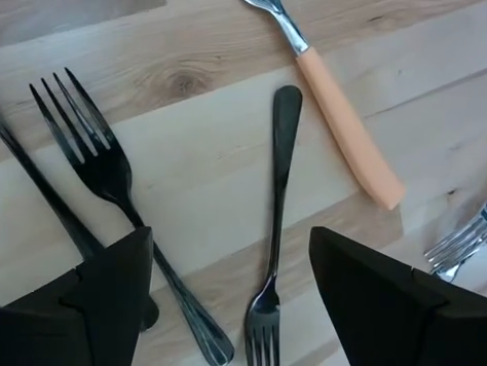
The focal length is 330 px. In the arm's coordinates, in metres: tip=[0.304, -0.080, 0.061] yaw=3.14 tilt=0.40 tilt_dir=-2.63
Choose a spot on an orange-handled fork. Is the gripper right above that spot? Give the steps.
Orange-handled fork: pixel (337, 109)
Going straight down, the gripper lands at: (177, 203)
Gap right in the picture ≈ 0.091 m
Gap up in the picture ≈ 0.047 m
Picture right, in the arm's axes = (cos(yaw), sin(yaw)) = (cos(3.14), sin(3.14)) = (-1.000, 0.002)
Picture up, in the arm's axes = (-sin(yaw), cos(yaw)) = (-0.002, -1.000)
Move = gap right × picture right + gap up × picture up = 0.091 × (-1.000, 0.002) + 0.047 × (-0.002, -1.000) = (-0.091, -0.047) m
Target = tip + move = (0.304, -0.080) + (-0.091, -0.047) = (0.213, -0.127) m
Distance to move = √((-0.091)² + (-0.047)²) = 0.102 m
Lined up (within 0.02 m)? 0.102 ≥ 0.02, so no
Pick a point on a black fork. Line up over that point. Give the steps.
Black fork: pixel (277, 213)
Going straight down, the gripper lands at: (177, 203)
Gap right in the picture ≈ 0.058 m
Gap up in the picture ≈ -0.010 m
Picture right, in the arm's axes = (cos(yaw), sin(yaw)) = (cos(3.14), sin(3.14)) = (-1.000, 0.002)
Picture up, in the arm's axes = (-sin(yaw), cos(yaw)) = (-0.002, -1.000)
Move = gap right × picture right + gap up × picture up = 0.058 × (-1.000, 0.002) + (-0.010) × (-0.002, -1.000) = (-0.058, 0.010) m
Target = tip + move = (0.304, -0.080) + (-0.058, 0.010) = (0.246, -0.070) m
Distance to move = √((-0.058)² + 0.010²) = 0.059 m
Already lined up (within 0.02 m)? 0.059 ≥ 0.02, so no
